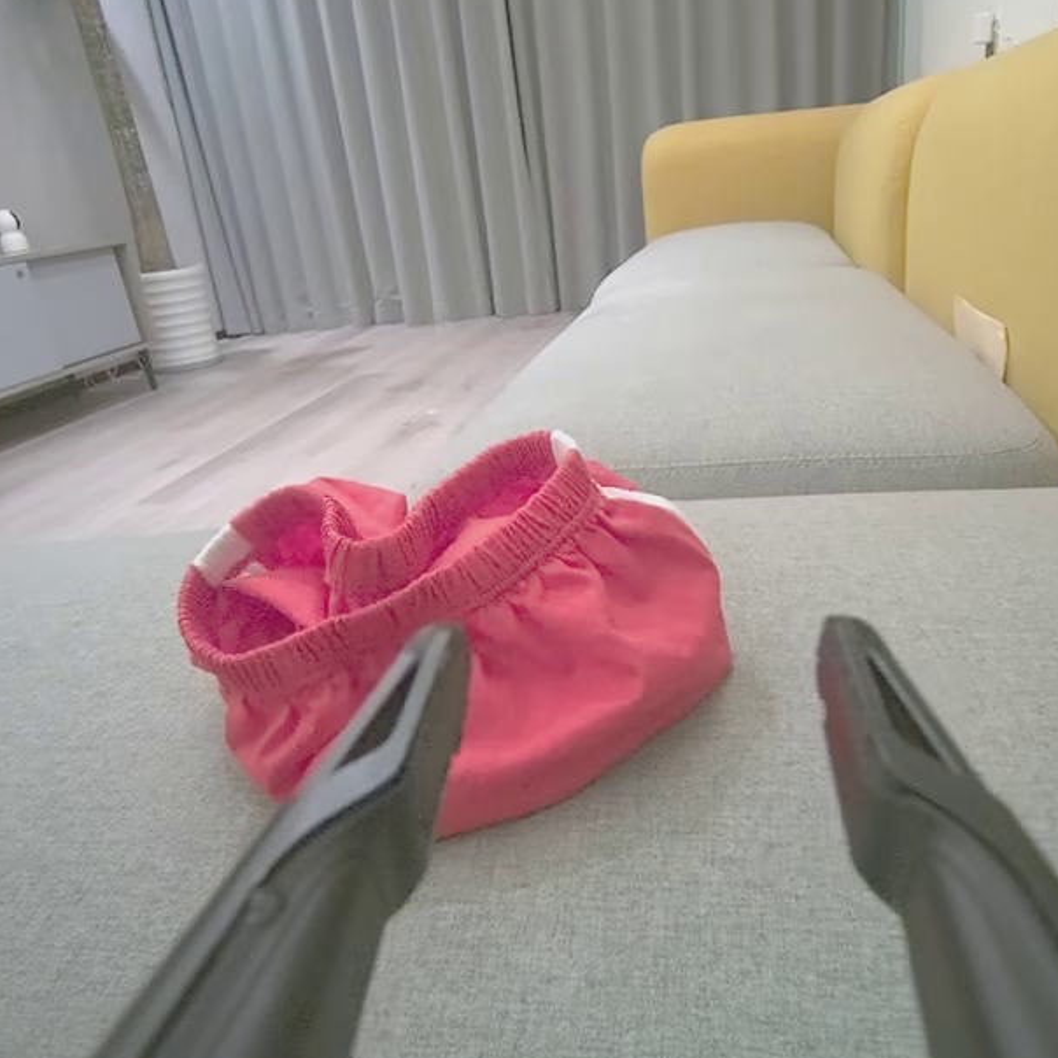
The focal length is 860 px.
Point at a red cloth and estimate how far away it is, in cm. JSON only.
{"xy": [538, 556], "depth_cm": 26.8}
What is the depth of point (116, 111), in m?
3.066
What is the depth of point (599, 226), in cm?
374.0
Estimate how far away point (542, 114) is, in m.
3.568
